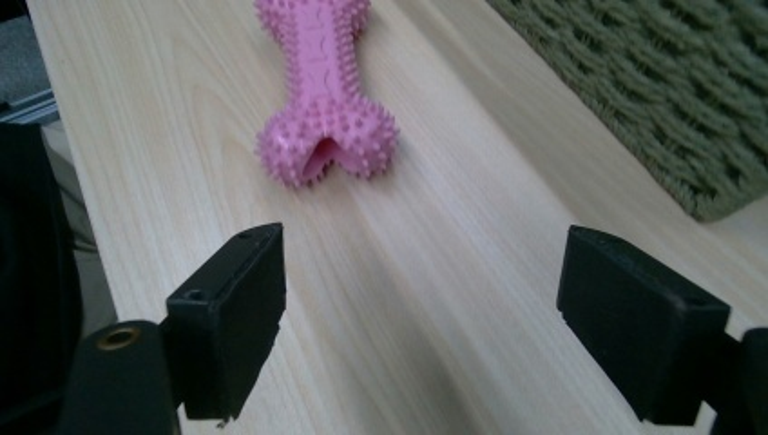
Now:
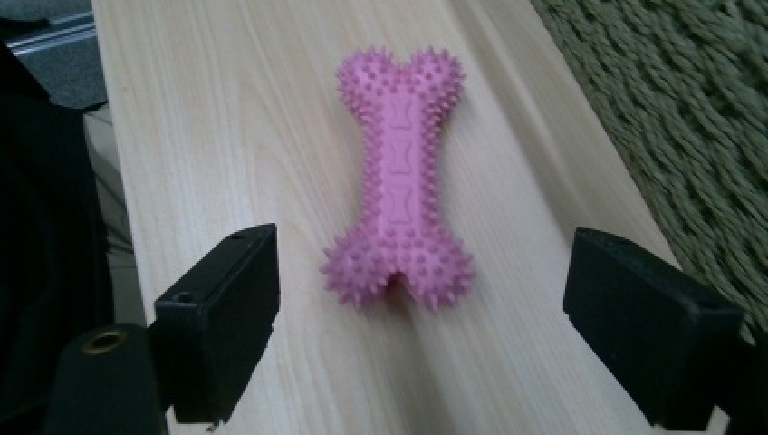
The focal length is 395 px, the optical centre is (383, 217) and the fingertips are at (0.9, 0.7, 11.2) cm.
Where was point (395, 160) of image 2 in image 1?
[311, 51]
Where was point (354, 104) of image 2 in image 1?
[272, 23]
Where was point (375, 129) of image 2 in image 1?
[292, 33]
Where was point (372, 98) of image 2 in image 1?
[285, 12]
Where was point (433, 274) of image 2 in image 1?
[355, 127]
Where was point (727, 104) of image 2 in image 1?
out of view
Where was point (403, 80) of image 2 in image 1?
out of view
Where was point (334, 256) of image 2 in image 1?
[264, 134]
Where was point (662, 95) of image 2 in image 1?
out of view
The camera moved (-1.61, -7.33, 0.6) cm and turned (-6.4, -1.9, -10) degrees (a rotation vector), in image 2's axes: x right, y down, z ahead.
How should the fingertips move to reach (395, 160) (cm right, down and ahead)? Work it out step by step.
Same point in image 1: (311, 51)
Lens distortion: small
Corrected for the turn = (311, 51) rotated by (6.4, 1.9, 10) degrees = (356, -12)
Disparity in y = -12 - 160 = -172 px
Pixels from centre = -12 - 217 = -229 px
Depth = (focal length × move down - pixels from centre × move ahead) / disparity = (395 × (-7.33) - (-229) × 0.6) / (-172) = (-2895.35 - (-137.4)) / (-172) = -2757.95 / (-172) = 16.0 cm
Right of the camera = (x - centre x) × depth / focal length = (395 - 383) × 16.0 / 395 = 0.5 cm
Down from the camera = (y - centre y) × depth / focal length = (160 - 217) × 16.0 / 395 = -2.3 cm
Offset = (right, down, depth) - fingertips = (0.5, -2.3, 16.0) - (0.9, 0.7, 11.2) = (-0.4, -3.0, 4.8) cm
Would the fingertips close on that exact spot? no
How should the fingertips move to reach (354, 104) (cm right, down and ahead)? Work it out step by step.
Same point in image 1: (272, 23)
Lens distortion: small
Corrected for the turn = (272, 23) rotated by (6.4, 1.9, 10) degrees = (320, -50)
Disparity in y = -50 - 104 = -154 px
Pixels from centre = -50 - 217 = -267 px
Depth = (focal length × move down - pixels from centre × move ahead) / disparity = (395 × (-7.33) - (-267) × 0.6) / (-154) = (-2895.35 - (-160.2)) / (-154) = -2735.15 / (-154) = 17.8 cm
Right of the camera = (x - centre x) × depth / focal length = (354 - 383) × 17.8 / 395 = -1.3 cm
Down from the camera = (y - centre y) × depth / focal length = (104 - 217) × 17.8 / 395 = -5.1 cm
Offset = (right, down, depth) - fingertips = (-1.3, -5.1, 17.8) - (0.9, 0.7, 11.2) = (-2.2, -5.8, 6.6) cm
Would the fingertips close on that exact spot? no
